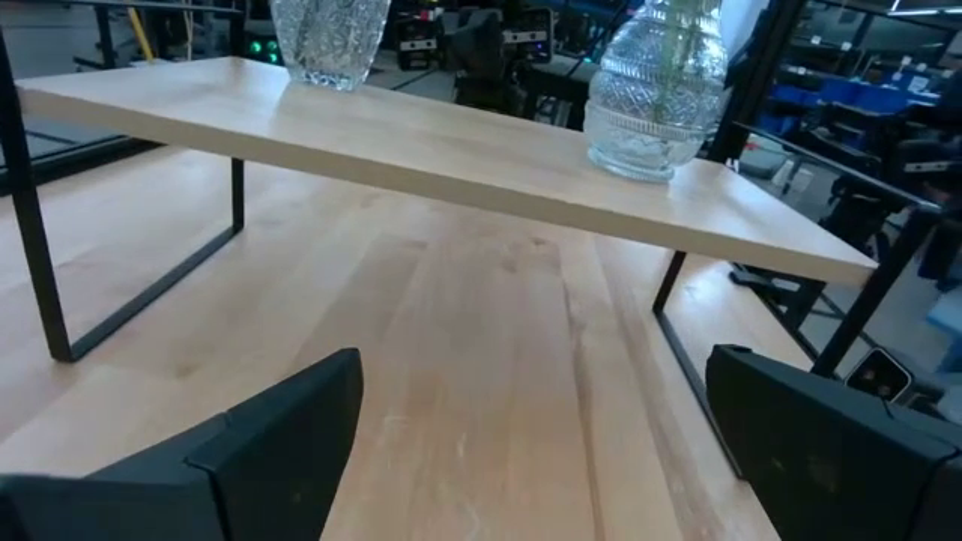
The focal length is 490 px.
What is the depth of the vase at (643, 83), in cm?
28.0
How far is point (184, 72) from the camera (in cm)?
29.7
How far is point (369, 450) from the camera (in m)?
0.258
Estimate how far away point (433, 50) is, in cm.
55.9
